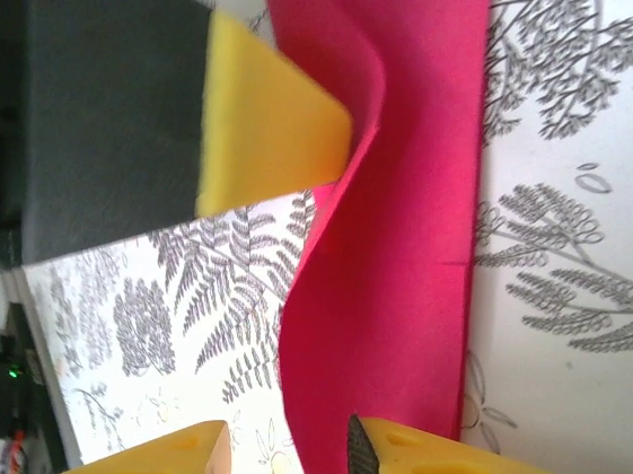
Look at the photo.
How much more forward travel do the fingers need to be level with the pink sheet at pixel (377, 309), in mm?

~28 mm

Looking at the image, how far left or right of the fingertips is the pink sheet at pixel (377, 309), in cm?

2.2 cm to the right

